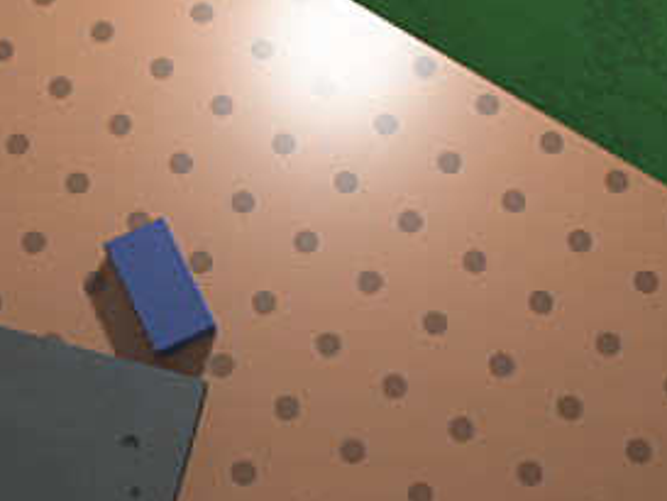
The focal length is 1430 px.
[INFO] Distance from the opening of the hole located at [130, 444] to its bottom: 4 mm
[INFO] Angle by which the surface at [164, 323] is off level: 0 degrees
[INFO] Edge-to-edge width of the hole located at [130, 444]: 13 mm
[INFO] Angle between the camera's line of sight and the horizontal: 73 degrees
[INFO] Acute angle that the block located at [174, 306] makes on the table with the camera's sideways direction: 63 degrees
